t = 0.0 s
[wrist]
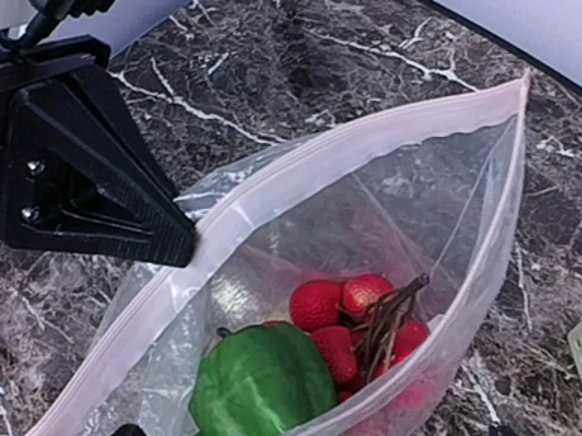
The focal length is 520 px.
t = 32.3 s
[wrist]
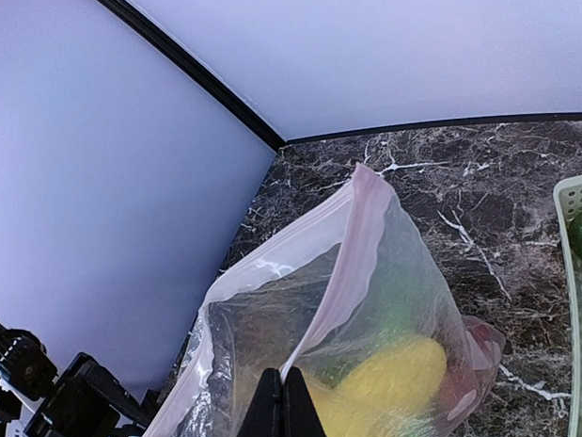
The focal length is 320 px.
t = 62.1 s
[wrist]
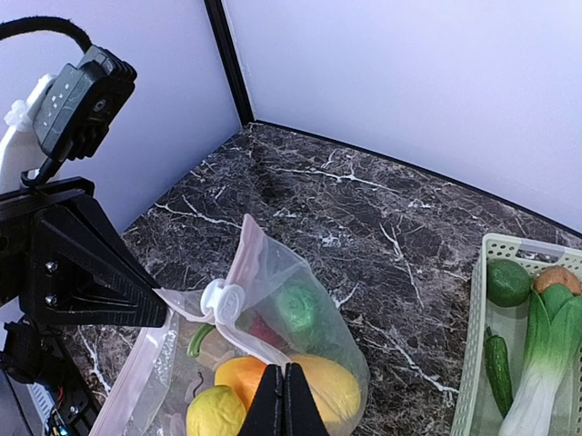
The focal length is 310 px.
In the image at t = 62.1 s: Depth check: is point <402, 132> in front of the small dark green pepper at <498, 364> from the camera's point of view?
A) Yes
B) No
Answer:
B
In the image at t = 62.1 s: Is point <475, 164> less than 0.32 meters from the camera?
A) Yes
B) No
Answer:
B
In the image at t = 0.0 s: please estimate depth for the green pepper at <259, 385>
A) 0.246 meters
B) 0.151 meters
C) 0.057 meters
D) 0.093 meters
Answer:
A
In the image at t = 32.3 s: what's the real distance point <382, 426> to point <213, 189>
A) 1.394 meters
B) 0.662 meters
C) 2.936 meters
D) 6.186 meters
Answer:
B
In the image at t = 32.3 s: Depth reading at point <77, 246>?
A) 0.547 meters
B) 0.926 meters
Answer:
A
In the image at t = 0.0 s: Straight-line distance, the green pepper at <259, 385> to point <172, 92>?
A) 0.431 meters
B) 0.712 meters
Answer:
A
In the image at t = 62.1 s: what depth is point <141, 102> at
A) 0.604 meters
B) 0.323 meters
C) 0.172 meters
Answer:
A
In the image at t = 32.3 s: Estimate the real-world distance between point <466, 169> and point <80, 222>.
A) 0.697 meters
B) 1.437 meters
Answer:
A
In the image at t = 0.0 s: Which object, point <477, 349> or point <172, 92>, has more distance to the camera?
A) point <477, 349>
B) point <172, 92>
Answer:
B
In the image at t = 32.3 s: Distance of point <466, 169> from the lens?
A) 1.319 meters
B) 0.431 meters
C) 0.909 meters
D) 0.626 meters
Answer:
B
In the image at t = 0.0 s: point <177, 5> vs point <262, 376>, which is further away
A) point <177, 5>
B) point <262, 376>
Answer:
A
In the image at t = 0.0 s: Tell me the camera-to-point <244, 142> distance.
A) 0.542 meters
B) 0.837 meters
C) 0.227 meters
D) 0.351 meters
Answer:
A
